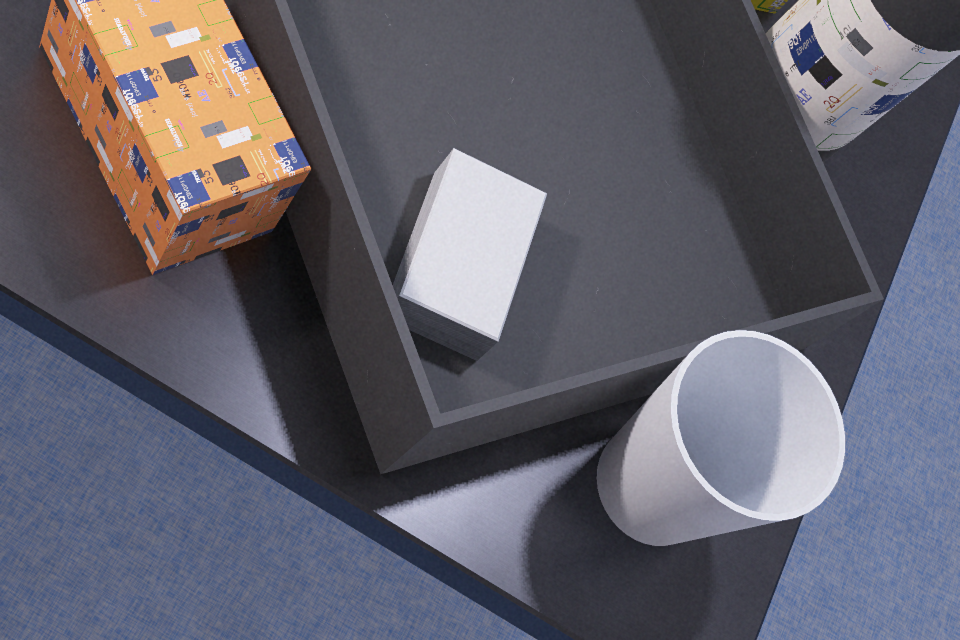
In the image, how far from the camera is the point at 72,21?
731 millimetres

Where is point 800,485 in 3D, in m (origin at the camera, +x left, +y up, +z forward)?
(-0.149, -0.077, 0.753)

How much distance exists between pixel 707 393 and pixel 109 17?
332 mm

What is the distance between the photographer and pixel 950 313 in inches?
75.65

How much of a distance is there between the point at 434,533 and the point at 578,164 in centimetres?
22.4

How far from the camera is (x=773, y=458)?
78.3 centimetres

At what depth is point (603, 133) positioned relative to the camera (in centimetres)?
88.5

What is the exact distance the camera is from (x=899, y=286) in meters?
1.91

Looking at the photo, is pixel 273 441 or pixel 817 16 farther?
pixel 817 16

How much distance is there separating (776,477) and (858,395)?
1.09 meters

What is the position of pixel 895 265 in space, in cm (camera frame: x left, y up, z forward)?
(-23.9, 3.1, 93.1)

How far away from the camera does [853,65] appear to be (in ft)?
2.68

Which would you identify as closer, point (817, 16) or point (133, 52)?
point (133, 52)

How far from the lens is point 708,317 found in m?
0.87

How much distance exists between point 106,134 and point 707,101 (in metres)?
0.34

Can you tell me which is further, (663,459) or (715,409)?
(715,409)

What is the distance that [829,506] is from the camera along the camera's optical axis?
176.2 cm
